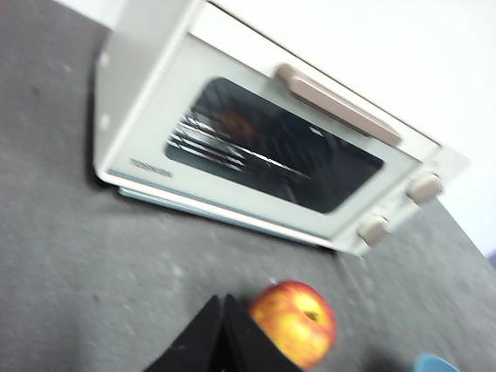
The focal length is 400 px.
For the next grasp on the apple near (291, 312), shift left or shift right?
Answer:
right
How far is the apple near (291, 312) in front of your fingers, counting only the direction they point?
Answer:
~0.168 metres
